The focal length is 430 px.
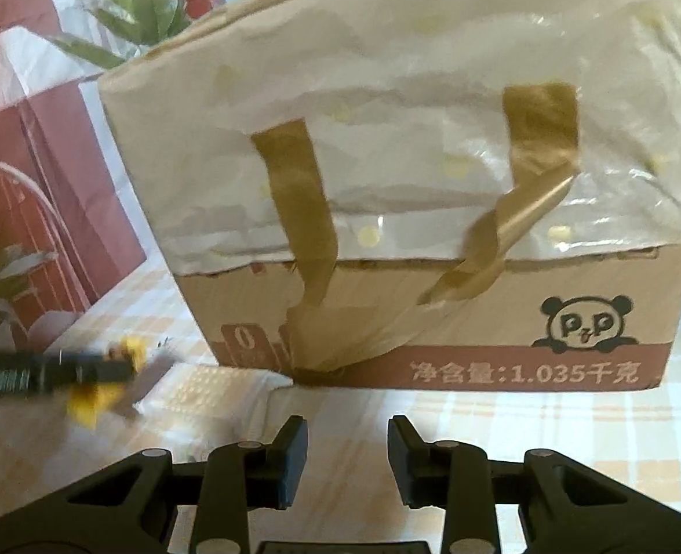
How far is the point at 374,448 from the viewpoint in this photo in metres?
0.219

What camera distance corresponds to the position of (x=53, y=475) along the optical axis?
0.843ft

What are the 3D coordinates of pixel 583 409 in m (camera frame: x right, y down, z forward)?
(0.130, 0.068, 0.197)

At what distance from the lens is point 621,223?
0.151 m

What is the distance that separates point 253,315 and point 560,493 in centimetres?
21.2

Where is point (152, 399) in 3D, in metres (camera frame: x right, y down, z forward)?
(-0.134, 0.084, 0.276)

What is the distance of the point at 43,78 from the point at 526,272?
25.34 inches

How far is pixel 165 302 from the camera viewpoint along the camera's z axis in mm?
457

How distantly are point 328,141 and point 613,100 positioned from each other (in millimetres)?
118

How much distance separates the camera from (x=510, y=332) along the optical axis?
0.201m

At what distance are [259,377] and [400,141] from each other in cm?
17.5

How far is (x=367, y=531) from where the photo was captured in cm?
17.6

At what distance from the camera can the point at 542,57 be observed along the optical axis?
13.2 cm

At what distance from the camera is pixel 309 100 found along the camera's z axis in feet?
0.562

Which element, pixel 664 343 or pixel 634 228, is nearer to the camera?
pixel 634 228

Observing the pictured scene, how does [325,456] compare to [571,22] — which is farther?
[325,456]

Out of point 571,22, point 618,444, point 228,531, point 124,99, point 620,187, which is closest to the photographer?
point 228,531

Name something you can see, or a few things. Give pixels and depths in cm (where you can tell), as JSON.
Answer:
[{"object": "white cracker pack", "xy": [215, 394], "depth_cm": 26.6}, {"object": "yellow packet", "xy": [97, 400]}, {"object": "box", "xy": [407, 214], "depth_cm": 18.3}]
